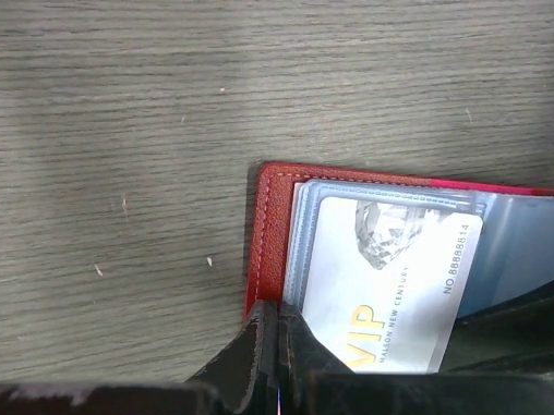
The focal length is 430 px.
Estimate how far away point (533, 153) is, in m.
0.165
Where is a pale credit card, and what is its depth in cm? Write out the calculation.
Pixel: (390, 264)
Endpoints: (307, 275), (460, 299)
Size in the image = √((460 − 307)² + (299 − 275)²) = 155 px
Real size ≈ 5.8 cm
Depth = focal length × real size / size in the image = 430 × 5.8 / 155 = 16.1 cm
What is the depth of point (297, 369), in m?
0.087
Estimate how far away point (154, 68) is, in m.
0.119
